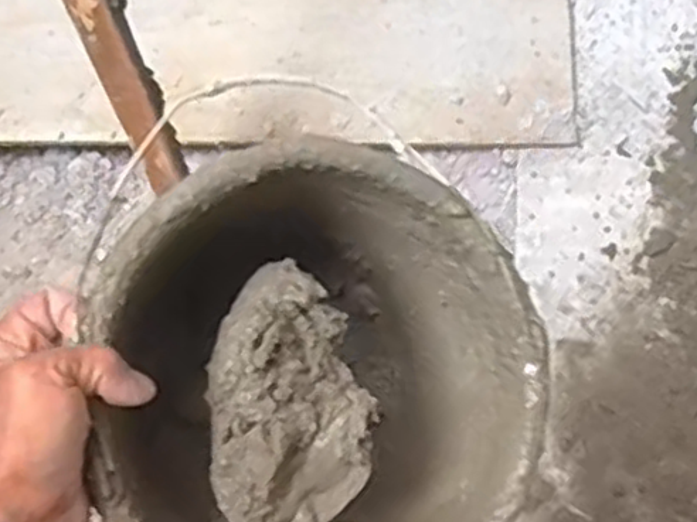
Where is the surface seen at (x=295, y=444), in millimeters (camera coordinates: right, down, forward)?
(-31, 107, 516)

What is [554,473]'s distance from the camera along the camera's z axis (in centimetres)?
130.4

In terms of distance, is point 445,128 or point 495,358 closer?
point 495,358

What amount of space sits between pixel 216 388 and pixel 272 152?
0.452ft

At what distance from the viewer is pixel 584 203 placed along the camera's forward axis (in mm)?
1439

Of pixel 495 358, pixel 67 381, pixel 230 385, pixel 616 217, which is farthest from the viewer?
pixel 616 217

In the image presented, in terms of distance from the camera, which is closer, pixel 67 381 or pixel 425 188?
pixel 67 381

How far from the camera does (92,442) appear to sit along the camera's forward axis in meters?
0.459

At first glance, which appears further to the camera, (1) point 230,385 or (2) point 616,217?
(2) point 616,217

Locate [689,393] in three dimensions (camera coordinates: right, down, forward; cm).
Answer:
(51.0, 19.8, 129.5)

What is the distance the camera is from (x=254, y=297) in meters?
0.533

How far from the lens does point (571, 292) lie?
1.398m

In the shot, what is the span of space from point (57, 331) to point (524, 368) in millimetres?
276

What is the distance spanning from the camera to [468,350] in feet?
1.976

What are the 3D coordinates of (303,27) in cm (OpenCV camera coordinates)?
(-7.1, -38.2, 153.8)

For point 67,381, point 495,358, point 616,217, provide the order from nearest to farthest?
point 67,381 → point 495,358 → point 616,217

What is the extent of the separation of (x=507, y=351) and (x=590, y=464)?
0.833 metres

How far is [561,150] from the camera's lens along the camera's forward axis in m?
1.472

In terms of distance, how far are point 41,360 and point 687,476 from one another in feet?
3.564

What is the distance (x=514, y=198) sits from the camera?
1.475 metres

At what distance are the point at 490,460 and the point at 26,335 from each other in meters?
0.291

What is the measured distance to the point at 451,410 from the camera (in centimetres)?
61.7

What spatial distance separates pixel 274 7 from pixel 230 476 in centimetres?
117.2
